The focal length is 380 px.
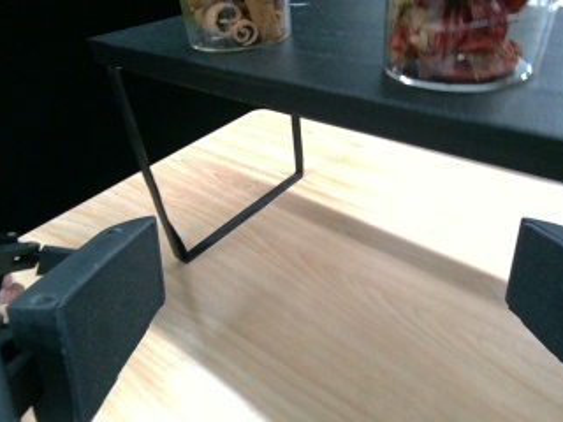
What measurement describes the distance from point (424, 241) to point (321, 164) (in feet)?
0.566

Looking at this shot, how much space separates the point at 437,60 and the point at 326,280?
20.5 centimetres

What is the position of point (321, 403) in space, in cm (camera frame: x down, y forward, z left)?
(11.8, 23.3, -2.5)

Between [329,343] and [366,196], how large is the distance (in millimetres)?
182

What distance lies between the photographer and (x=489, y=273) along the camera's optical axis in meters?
0.295

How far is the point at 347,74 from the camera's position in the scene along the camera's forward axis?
16.9 centimetres

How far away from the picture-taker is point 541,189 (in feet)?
1.224

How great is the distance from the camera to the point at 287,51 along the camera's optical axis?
0.207 m

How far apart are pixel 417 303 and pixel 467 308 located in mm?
35

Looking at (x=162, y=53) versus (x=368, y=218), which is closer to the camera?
(x=162, y=53)

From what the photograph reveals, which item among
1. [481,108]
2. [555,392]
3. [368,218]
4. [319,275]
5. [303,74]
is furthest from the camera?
[368,218]

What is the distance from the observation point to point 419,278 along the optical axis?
301 mm

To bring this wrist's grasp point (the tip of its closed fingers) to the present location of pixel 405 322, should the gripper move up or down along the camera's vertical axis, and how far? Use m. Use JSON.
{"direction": "down", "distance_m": 0.074}

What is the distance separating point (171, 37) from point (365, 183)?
0.247m

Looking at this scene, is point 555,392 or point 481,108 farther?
point 555,392

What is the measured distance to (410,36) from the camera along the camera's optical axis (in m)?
0.146

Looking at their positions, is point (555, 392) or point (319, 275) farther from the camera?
point (319, 275)

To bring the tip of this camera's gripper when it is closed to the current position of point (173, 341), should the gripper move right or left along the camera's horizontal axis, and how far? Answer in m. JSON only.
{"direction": "left", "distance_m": 0.093}

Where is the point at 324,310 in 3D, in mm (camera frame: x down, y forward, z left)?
(75, 288, -33)

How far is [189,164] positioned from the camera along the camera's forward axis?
50.2 cm

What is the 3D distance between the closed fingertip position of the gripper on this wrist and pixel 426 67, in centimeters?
8.4

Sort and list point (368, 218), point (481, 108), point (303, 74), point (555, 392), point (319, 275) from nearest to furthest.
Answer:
point (481, 108) < point (303, 74) < point (555, 392) < point (319, 275) < point (368, 218)

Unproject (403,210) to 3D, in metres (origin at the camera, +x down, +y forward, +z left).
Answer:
(-0.001, 0.373, -0.121)

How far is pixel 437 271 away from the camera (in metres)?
0.304

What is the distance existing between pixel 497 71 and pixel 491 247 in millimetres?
219

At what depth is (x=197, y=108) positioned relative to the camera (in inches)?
25.42

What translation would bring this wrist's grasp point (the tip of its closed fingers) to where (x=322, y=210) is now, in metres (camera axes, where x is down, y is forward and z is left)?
(-0.007, 0.277, -0.028)
